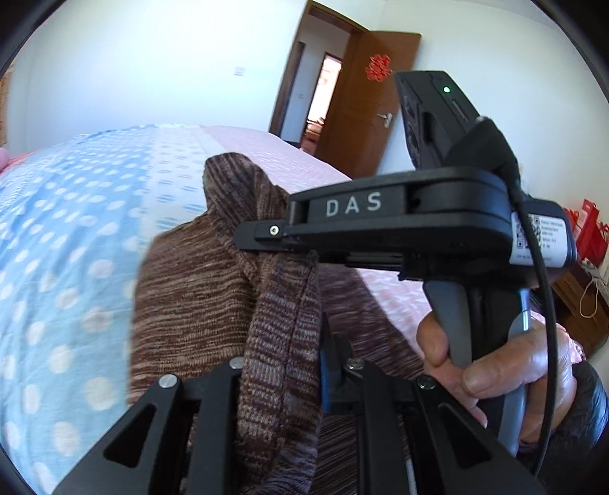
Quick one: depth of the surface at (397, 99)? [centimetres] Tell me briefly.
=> The surface at (397, 99) appears at a camera distance of 168.8cm.
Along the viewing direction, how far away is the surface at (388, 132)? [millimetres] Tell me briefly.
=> Along the camera's viewing axis, the surface at (388, 132) is 1895mm out.
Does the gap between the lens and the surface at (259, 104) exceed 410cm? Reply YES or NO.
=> NO
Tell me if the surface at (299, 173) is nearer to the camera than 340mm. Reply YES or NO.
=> NO
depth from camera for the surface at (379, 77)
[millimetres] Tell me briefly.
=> The z-distance from the camera to the surface at (379, 77) is 1739mm.
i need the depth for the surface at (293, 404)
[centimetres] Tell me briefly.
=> The surface at (293, 404) lies at roughly 6.1cm from the camera.
